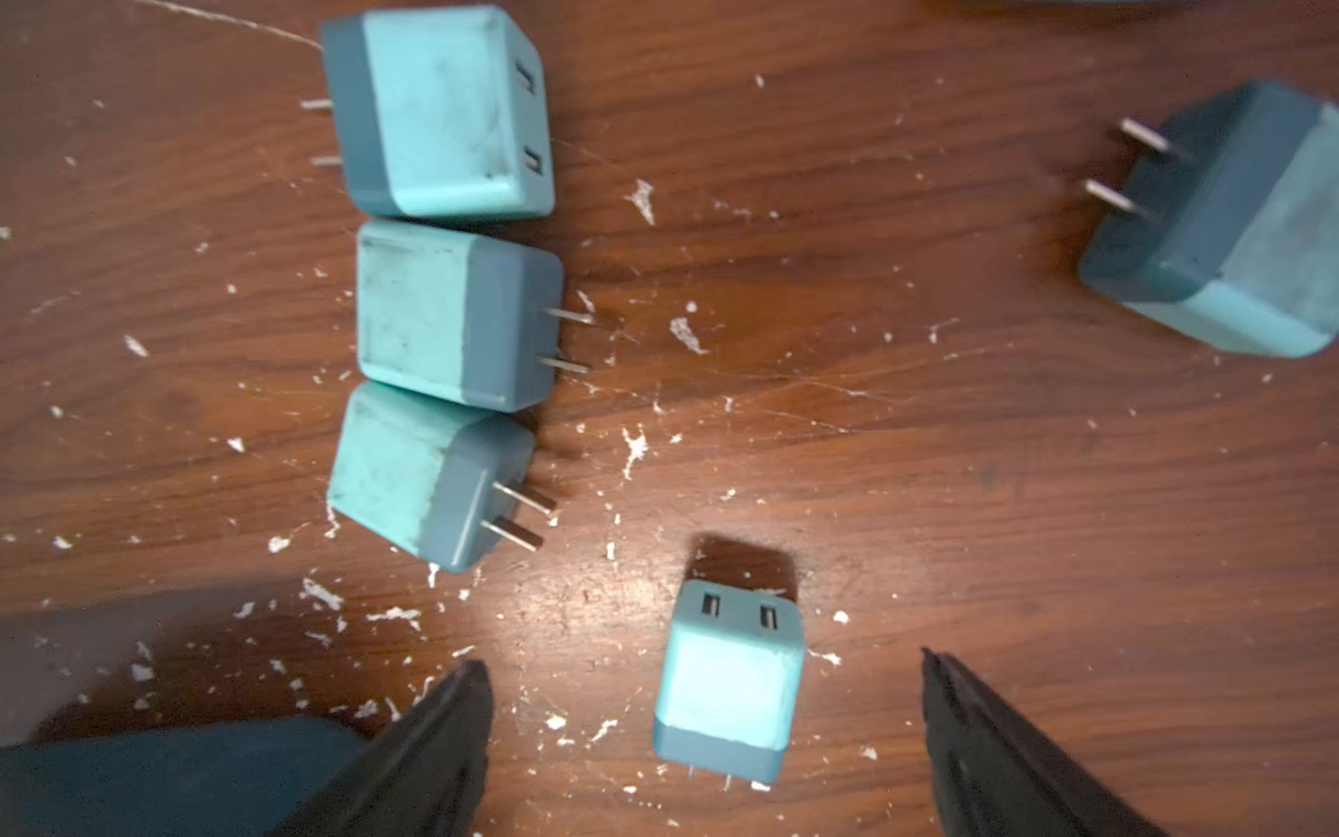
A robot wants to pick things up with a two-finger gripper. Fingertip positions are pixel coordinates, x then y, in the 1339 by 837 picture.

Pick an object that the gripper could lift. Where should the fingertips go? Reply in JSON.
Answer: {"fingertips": [[636, 631], [821, 674]]}

